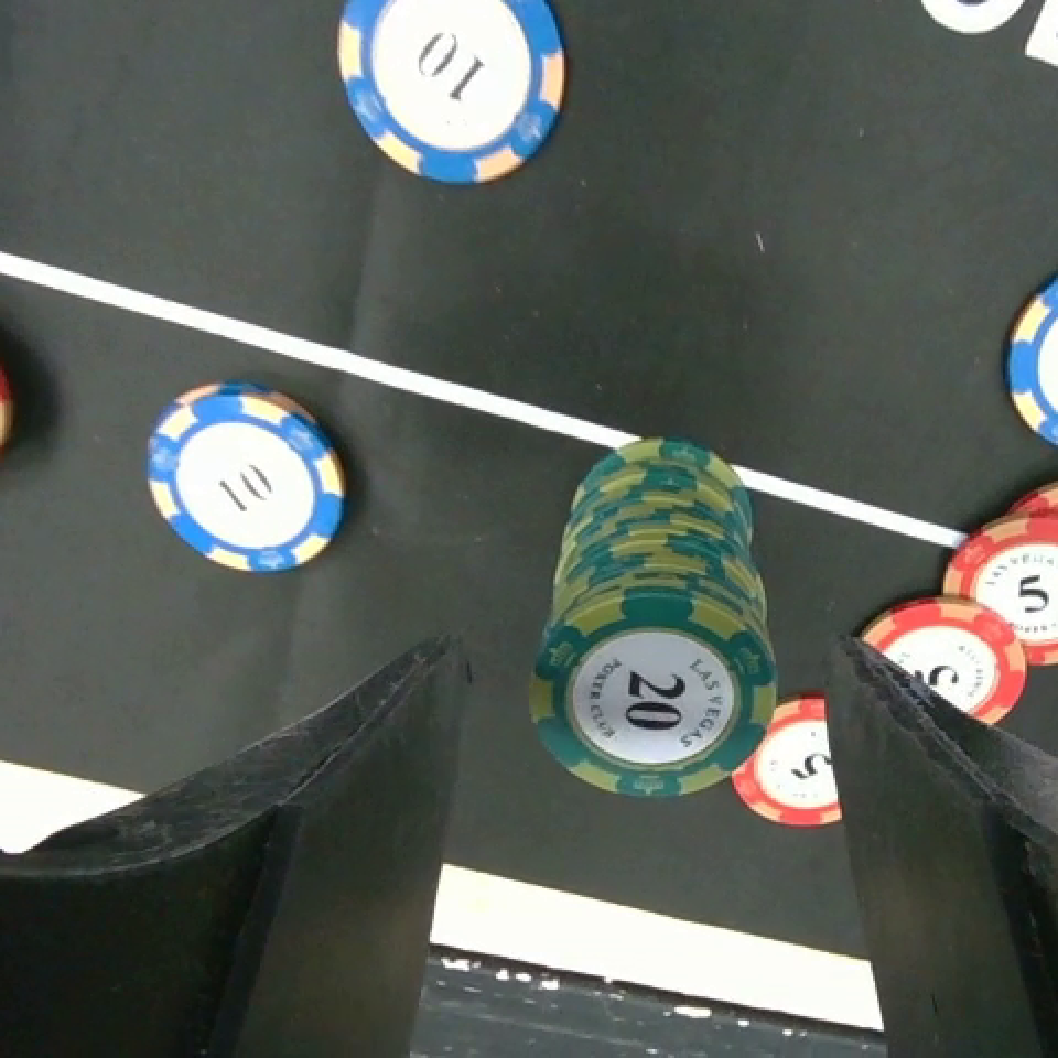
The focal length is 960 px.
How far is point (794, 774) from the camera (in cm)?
24.0
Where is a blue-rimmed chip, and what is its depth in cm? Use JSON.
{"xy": [450, 65], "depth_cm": 17.0}
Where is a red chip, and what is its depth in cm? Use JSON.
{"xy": [1041, 567], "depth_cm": 20.8}
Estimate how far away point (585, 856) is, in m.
0.257
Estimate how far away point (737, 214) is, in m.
0.184
